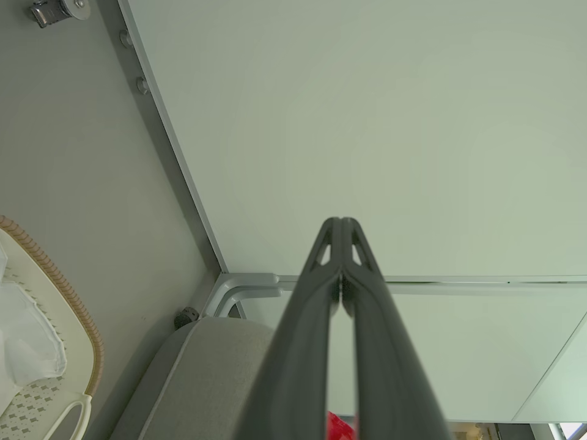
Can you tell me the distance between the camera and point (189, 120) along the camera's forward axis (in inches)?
27.03

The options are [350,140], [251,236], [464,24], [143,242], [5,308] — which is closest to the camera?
[5,308]

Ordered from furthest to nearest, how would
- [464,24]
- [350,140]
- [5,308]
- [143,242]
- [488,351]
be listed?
[488,351] → [143,242] → [350,140] → [464,24] → [5,308]

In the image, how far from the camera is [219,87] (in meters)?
0.626

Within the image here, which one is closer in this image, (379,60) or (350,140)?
(379,60)

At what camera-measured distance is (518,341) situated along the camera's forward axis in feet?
3.085

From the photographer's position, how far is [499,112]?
0.530m

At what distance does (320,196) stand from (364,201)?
11.1cm

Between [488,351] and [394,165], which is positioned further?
[488,351]

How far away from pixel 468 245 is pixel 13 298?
0.886 m

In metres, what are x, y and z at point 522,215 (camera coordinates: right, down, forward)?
(0.556, -0.010, 0.655)

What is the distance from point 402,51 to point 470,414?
160.1 centimetres

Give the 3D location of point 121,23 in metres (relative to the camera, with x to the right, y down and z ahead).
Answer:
(-0.368, -0.422, 0.652)

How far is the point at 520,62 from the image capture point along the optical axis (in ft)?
1.547

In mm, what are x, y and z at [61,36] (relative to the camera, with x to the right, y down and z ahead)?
(-399, -316, 528)

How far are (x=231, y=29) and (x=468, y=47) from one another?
17.11 inches

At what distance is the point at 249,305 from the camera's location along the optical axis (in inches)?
42.77

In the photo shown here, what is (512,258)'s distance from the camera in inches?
29.28

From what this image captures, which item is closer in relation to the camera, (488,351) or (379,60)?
(379,60)

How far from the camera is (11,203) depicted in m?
0.470

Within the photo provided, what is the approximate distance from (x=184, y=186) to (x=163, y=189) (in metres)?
0.093

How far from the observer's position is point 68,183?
1.828ft

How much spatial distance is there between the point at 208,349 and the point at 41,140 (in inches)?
19.51
